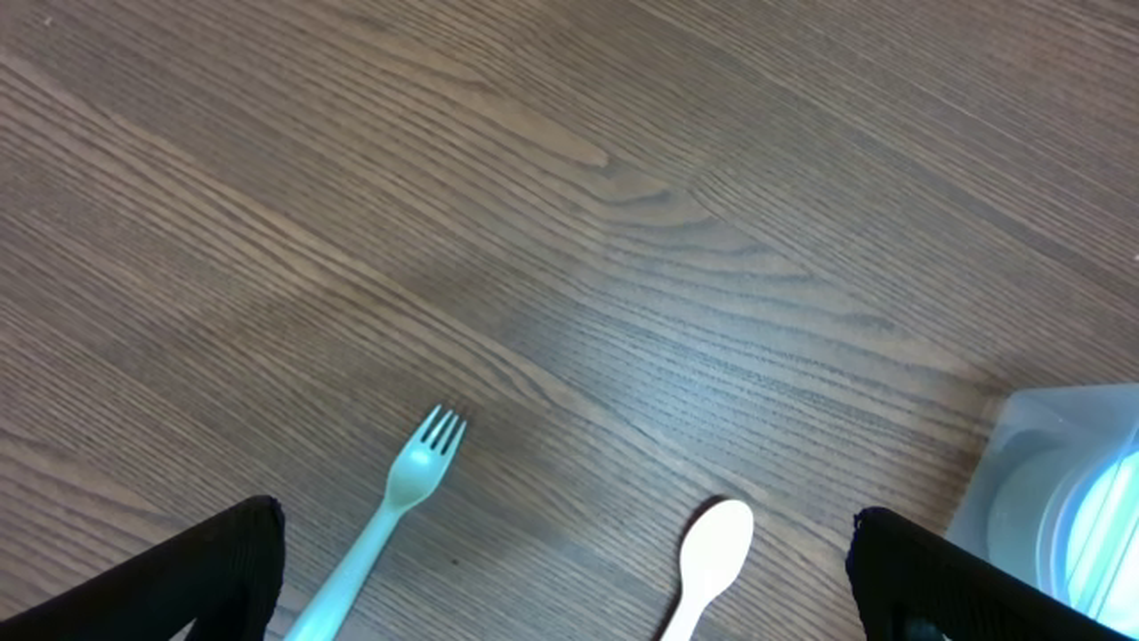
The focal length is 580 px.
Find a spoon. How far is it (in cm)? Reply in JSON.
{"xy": [718, 540], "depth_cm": 30.5}
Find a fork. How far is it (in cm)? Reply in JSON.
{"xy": [424, 456], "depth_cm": 29.7}
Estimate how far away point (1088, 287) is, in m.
0.335
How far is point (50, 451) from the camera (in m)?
0.295
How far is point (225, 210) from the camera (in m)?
0.311
